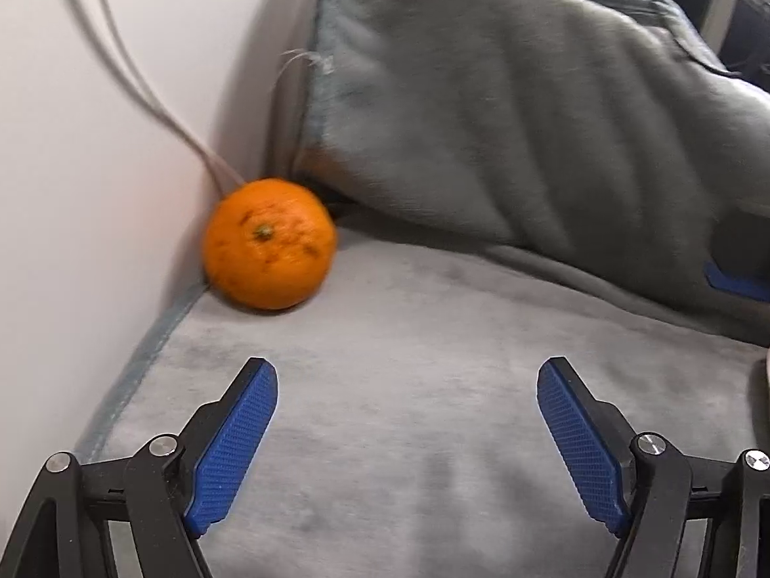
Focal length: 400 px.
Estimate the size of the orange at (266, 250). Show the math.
Real span ≈ 7.2 cm
Endpoints: (240, 303), (299, 185)
Span in pixels = sqrt((299 - 240)^2 + (303 - 185)^2) = 132 px
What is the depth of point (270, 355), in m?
0.193
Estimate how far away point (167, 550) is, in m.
0.045
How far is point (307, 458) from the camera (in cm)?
15.7
